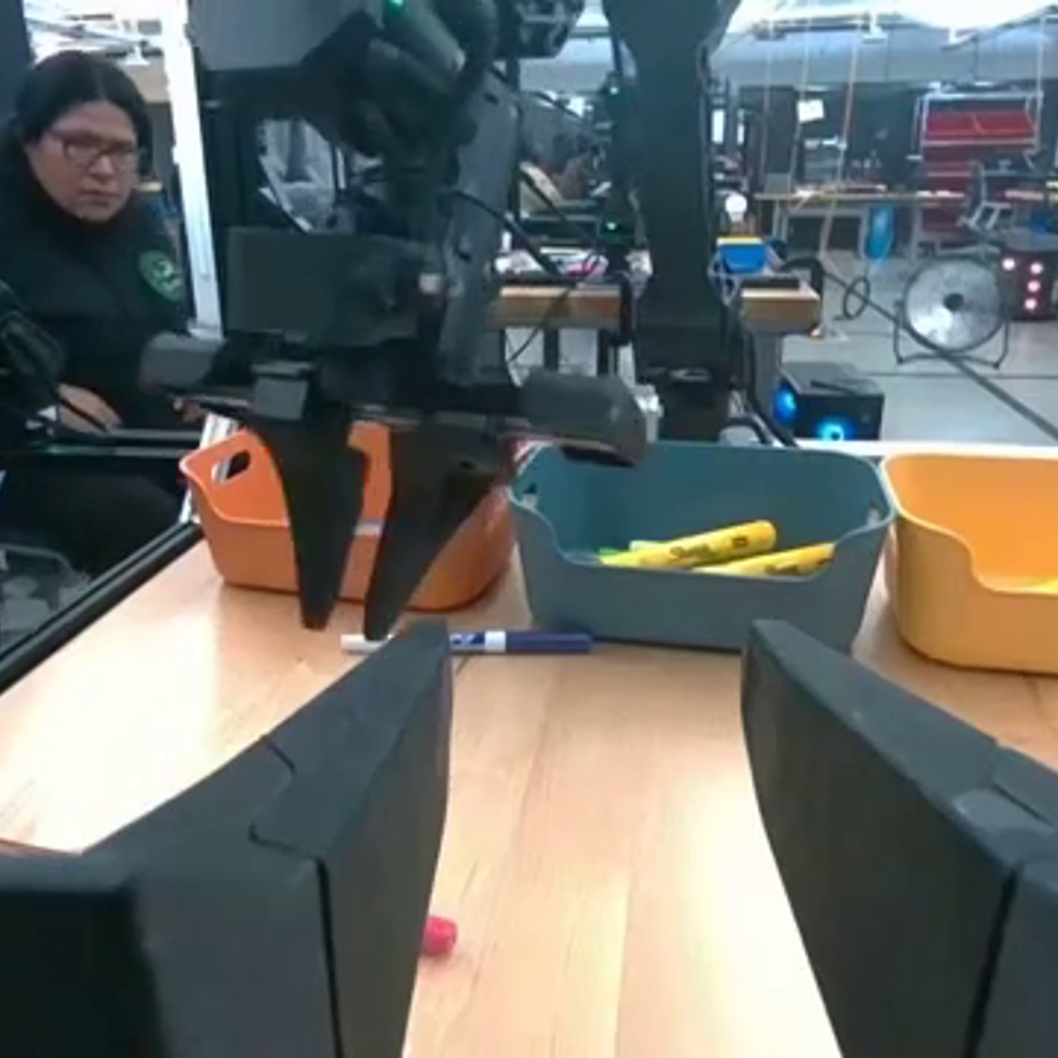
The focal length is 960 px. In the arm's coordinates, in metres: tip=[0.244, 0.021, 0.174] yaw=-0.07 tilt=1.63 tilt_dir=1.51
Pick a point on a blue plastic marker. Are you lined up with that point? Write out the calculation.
Blue plastic marker: at (553, 636)
Spot straight below the gripper: below the picture
Error right in the picture ≈ 0.010 m
Error up in the picture ≈ 0.388 m
Picture right, in the arm's axes = (cos(yaw), sin(yaw)) = (cos(-0.07), sin(-0.07)) = (0.998, -0.070)
Picture up, in the arm's axes = (-sin(yaw), cos(yaw)) = (0.070, 0.998)
Move = error right · picture right + error up · picture up = 0.010 · (0.998, -0.070) + 0.388 · (0.070, 0.998) = (0.037, 0.387) m
Target = tip + move = (0.244, 0.021) + (0.037, 0.387) = (0.281, 0.408) m
Length of the move = √(0.037² + 0.387²) = 0.389 m
Lined up (within 0.02 m)? 0.389 ≥ 0.02, so no
